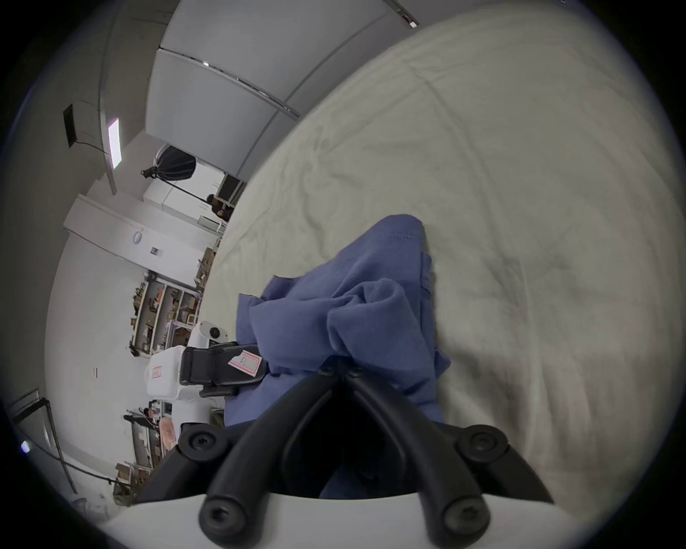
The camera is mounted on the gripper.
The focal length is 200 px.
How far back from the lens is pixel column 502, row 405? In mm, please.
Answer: Approximately 65 mm
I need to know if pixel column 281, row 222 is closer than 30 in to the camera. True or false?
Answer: True
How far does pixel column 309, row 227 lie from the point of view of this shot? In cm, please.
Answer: Approximately 23.4 cm
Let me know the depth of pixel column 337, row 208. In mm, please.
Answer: Approximately 202 mm
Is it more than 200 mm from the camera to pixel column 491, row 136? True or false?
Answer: False
